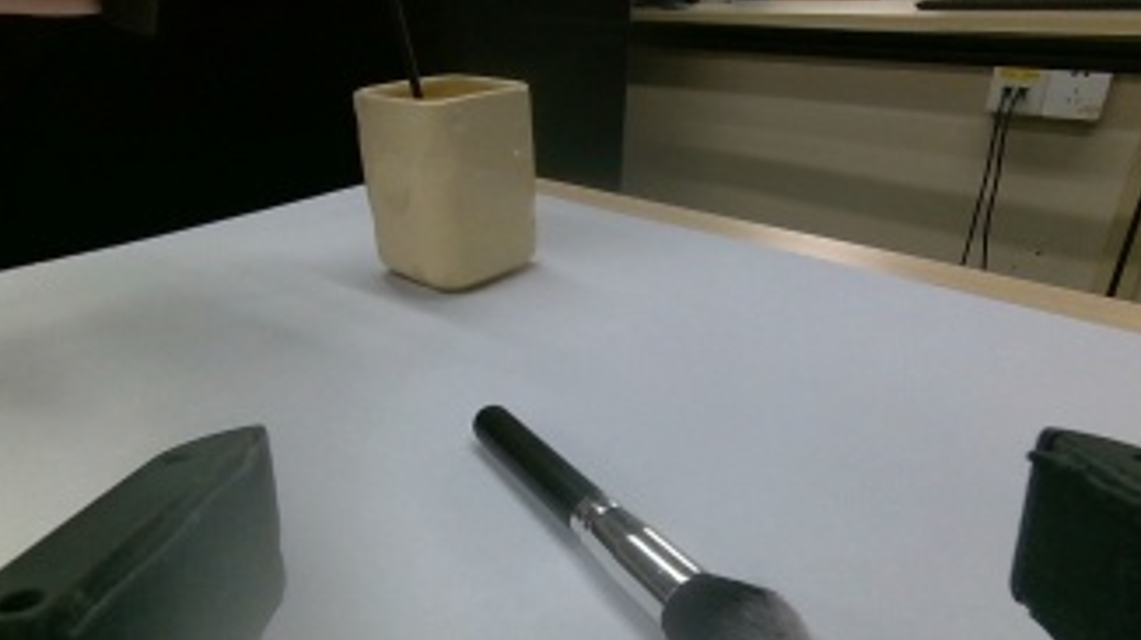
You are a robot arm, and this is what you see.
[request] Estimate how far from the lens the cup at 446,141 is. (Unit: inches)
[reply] Approx. 15.8 inches.
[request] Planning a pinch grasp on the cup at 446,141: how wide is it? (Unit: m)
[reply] Approx. 0.096 metres.
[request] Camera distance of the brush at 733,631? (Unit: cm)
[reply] Approx. 18.6 centimetres.
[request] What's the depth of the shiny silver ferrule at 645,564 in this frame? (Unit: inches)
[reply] Approx. 8.7 inches.
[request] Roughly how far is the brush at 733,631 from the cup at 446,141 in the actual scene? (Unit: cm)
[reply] Approx. 31.0 centimetres.
